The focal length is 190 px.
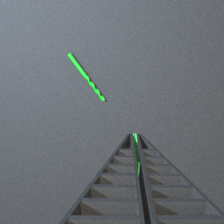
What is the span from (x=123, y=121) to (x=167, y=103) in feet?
0.21

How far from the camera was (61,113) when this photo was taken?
0.27 m

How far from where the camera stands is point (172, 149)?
0.28m

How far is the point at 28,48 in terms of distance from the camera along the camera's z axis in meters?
0.24

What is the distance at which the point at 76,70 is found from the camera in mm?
245

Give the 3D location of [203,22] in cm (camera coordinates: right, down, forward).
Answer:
(10.4, -10.1, 20.8)

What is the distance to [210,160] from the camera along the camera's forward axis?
288 millimetres

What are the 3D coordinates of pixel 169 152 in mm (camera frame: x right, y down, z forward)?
(88, 62, 287)

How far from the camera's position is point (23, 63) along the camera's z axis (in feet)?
0.81

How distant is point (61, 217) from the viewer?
365 millimetres

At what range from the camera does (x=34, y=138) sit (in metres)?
0.29

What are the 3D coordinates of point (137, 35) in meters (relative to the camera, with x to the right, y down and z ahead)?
(0.031, -0.089, 0.221)

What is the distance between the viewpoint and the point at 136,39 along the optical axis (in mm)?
223
